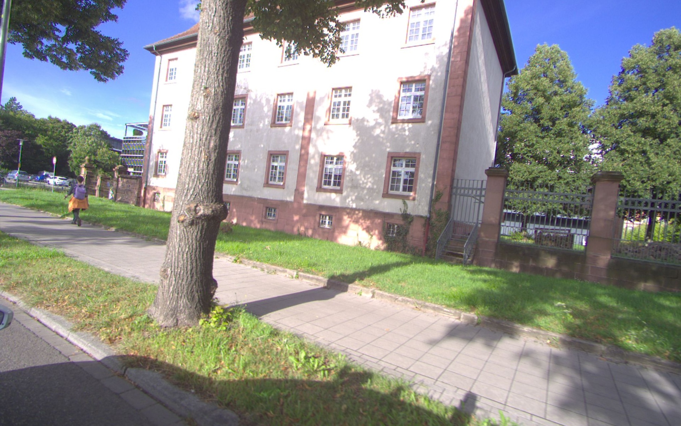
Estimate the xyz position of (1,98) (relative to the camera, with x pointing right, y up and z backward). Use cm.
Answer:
(-710, 249, -729)

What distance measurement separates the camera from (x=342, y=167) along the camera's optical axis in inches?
691

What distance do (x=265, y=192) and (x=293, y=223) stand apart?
2.71m

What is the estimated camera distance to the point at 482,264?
13.7m

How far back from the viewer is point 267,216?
65.3 feet

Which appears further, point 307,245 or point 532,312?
point 307,245

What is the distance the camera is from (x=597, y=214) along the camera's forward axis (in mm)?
11854

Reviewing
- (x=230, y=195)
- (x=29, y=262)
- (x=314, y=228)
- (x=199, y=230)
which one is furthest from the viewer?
(x=230, y=195)

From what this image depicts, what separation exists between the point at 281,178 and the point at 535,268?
13079 millimetres

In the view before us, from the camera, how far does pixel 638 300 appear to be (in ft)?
25.6

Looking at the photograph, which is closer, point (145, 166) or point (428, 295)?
point (428, 295)

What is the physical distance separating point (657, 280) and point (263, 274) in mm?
12138

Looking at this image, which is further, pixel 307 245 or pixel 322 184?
pixel 322 184

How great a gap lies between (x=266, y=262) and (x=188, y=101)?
482cm

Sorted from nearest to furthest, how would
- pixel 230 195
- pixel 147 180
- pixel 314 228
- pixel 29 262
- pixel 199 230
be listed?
pixel 199 230, pixel 29 262, pixel 314 228, pixel 230 195, pixel 147 180

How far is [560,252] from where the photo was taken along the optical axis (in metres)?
12.3

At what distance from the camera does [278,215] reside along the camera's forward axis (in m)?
19.3

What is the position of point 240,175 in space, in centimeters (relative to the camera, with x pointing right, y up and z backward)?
(-613, 273, -2110)

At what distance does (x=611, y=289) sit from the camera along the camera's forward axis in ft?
30.4

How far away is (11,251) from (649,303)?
1350 cm

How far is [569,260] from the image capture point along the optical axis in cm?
1220

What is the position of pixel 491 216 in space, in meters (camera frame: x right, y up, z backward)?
(5.78, 0.23, -13.59)

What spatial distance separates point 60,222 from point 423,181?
13935 millimetres
